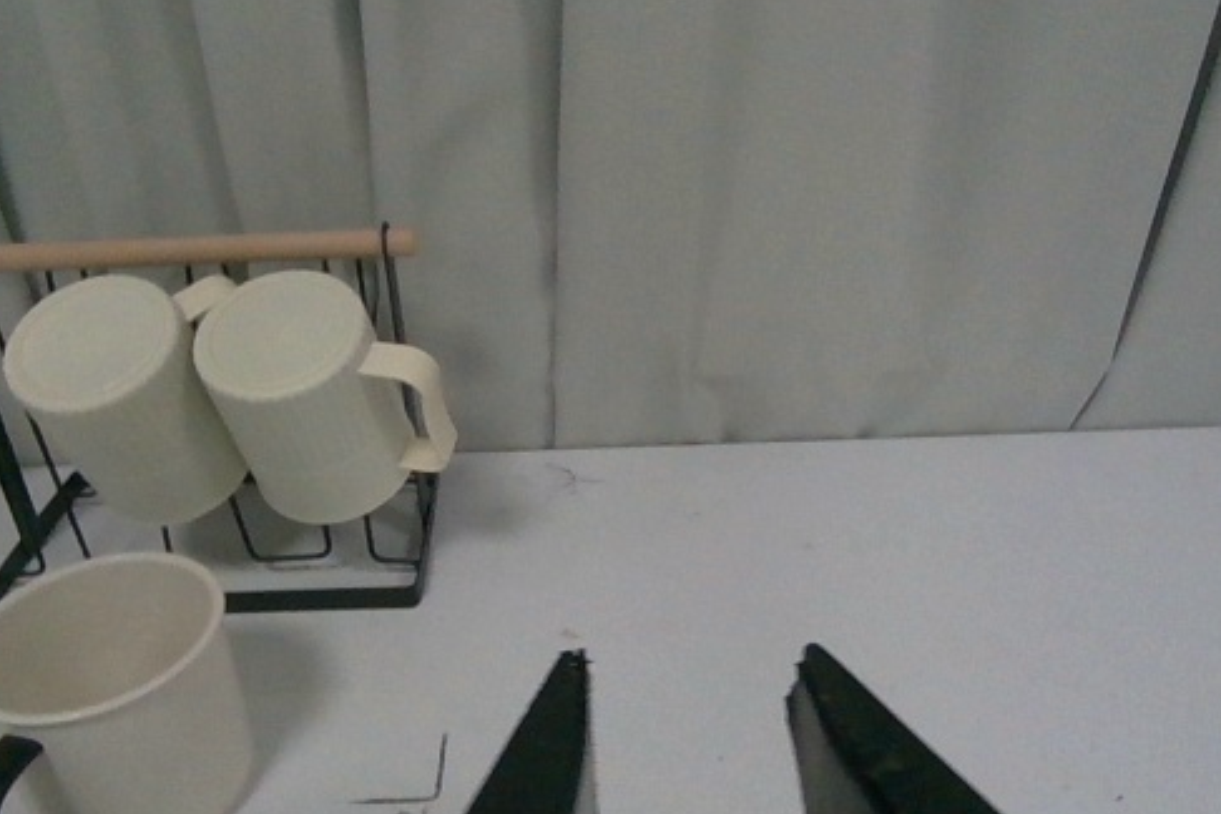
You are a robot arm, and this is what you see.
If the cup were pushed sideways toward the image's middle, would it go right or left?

right

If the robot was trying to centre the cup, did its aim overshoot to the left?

no

